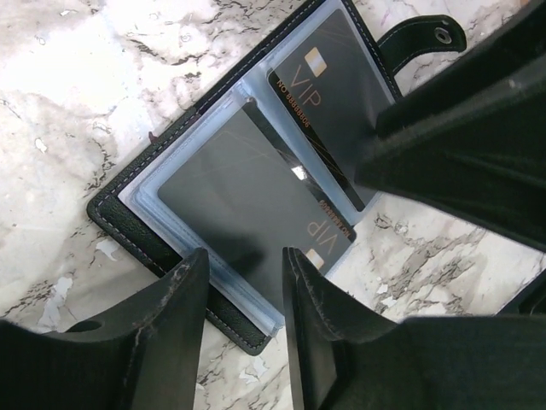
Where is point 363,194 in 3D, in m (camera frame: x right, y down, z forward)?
(0.048, -0.006, 0.197)

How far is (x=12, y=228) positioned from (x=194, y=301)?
0.074 m

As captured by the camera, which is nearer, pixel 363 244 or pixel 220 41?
pixel 220 41

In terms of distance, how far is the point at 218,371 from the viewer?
6.76 inches

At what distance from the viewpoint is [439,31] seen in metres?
0.189

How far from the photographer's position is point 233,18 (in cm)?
15.9

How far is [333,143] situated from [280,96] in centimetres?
3.6

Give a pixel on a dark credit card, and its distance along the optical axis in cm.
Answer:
[242, 192], 16.0 cm

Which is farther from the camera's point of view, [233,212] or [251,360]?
[251,360]

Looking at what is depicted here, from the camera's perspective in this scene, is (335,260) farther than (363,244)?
No

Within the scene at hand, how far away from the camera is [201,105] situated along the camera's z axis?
15.2 centimetres

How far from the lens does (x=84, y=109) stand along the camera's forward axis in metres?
0.133

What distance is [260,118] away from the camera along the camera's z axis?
16.2cm

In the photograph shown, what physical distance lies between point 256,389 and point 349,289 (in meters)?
0.073

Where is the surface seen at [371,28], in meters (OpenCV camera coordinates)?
(0.052, -0.094, 0.198)

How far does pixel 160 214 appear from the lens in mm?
144

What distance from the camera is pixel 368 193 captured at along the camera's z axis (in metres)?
0.199

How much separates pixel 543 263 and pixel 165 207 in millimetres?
331
